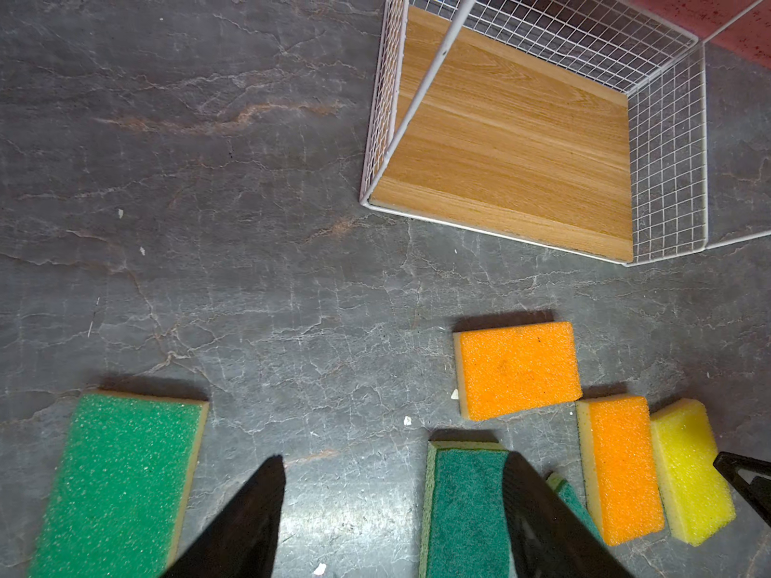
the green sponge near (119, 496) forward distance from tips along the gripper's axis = 6cm
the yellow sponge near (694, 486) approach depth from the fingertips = 14cm
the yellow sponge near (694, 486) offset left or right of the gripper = right by 31cm
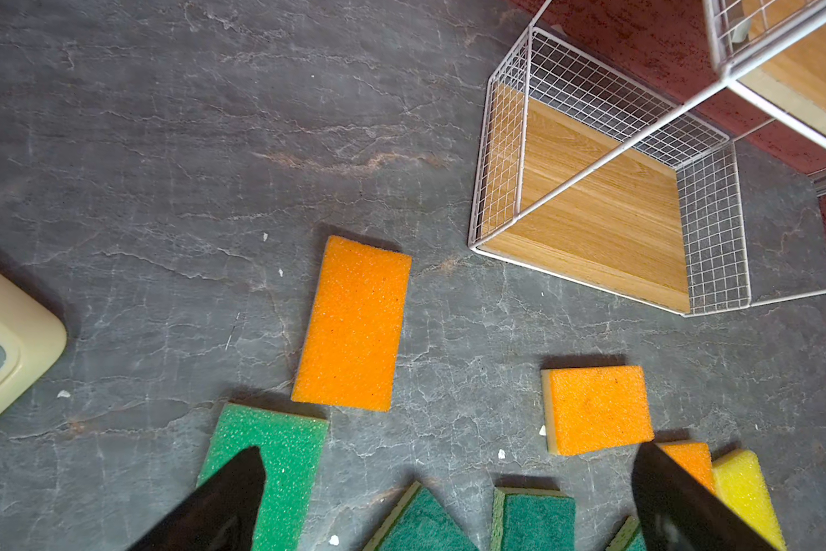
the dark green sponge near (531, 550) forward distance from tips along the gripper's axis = 10cm
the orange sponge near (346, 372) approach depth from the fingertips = 15cm
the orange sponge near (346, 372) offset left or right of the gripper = left by 7cm
